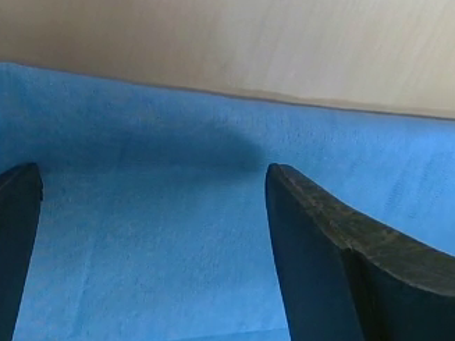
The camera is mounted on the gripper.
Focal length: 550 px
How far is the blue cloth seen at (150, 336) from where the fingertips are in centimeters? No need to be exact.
Around 6 cm.
